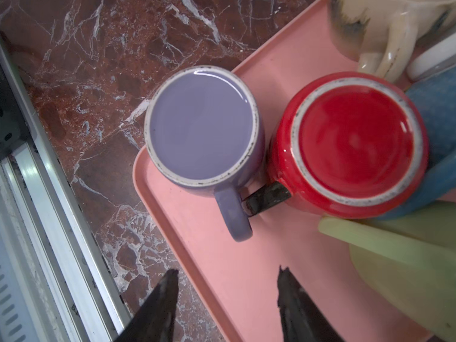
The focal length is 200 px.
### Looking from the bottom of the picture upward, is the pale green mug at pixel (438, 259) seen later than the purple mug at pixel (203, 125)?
No.

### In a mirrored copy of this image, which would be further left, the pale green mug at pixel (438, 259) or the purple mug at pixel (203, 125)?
The pale green mug.

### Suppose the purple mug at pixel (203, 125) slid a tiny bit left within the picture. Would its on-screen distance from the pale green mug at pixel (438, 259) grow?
Yes.

